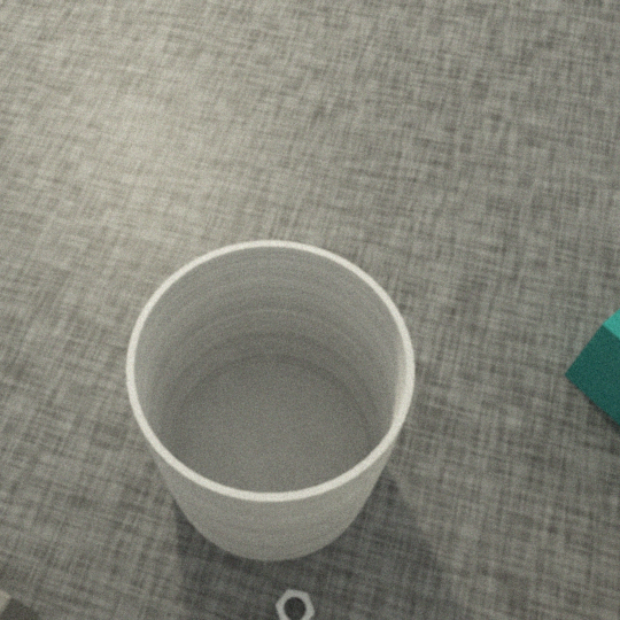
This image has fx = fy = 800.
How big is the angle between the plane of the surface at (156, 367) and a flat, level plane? 89 degrees.
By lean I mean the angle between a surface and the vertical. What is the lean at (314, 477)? 90 degrees.
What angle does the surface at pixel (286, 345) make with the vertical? 3 degrees.
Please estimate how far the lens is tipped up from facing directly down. 29 degrees.
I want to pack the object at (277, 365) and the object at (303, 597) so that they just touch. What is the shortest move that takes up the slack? 12mm.
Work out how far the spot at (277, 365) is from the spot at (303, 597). 97mm.
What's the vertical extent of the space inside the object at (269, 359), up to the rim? 89mm.
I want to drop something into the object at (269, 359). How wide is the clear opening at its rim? 86mm.
